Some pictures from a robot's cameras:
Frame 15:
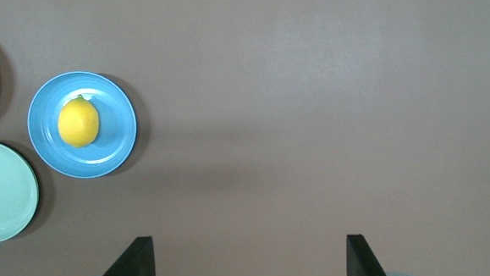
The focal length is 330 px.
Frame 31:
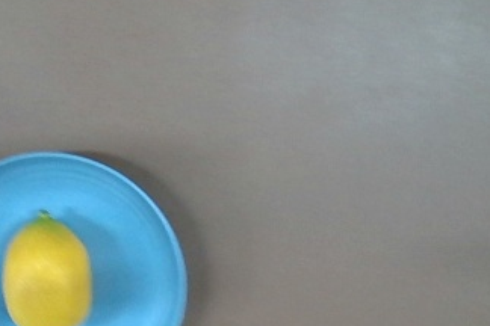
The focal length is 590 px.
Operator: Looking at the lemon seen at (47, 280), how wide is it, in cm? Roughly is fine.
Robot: 7 centimetres
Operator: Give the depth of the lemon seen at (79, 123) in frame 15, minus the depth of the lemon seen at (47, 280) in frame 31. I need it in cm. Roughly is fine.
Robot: 16 centimetres
